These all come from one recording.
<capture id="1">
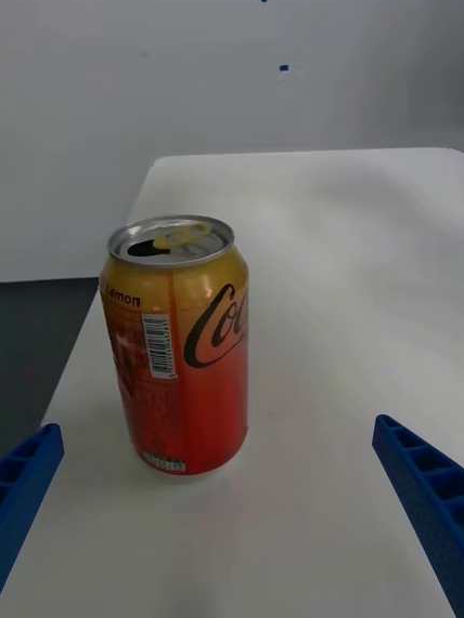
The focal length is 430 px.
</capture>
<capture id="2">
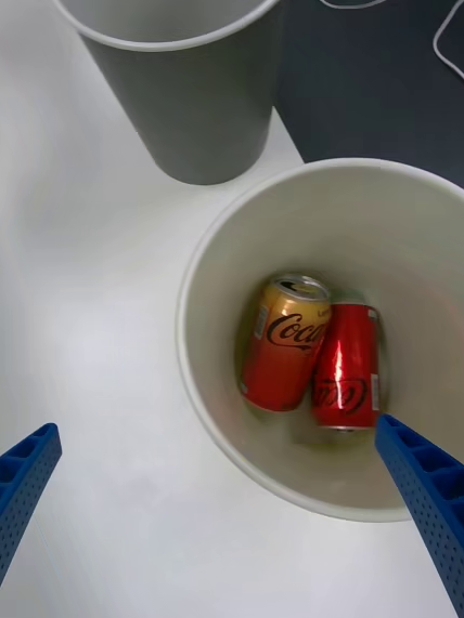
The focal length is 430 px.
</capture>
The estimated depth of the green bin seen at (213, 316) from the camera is 0.3 m.
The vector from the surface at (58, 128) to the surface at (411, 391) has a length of 0.5 m.
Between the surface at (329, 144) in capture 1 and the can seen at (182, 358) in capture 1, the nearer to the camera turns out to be the can seen at (182, 358) in capture 1.
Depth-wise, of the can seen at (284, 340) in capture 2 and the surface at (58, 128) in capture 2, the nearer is the can seen at (284, 340) in capture 2.
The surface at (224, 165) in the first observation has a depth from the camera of 0.8 m.
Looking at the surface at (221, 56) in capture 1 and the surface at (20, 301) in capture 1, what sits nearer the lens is the surface at (221, 56) in capture 1.
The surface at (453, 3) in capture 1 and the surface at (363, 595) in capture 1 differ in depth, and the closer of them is the surface at (363, 595) in capture 1.
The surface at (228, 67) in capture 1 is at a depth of 1.5 m.
